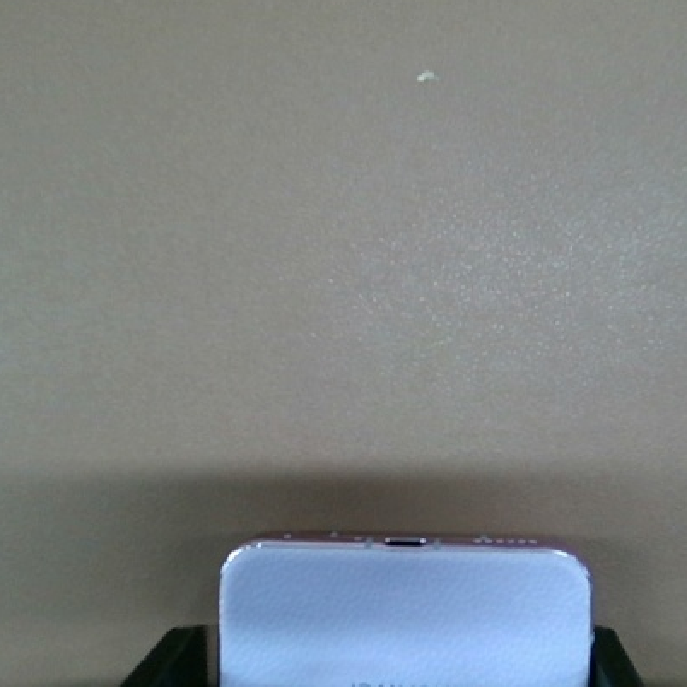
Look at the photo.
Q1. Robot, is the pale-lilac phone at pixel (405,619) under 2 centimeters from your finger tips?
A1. no

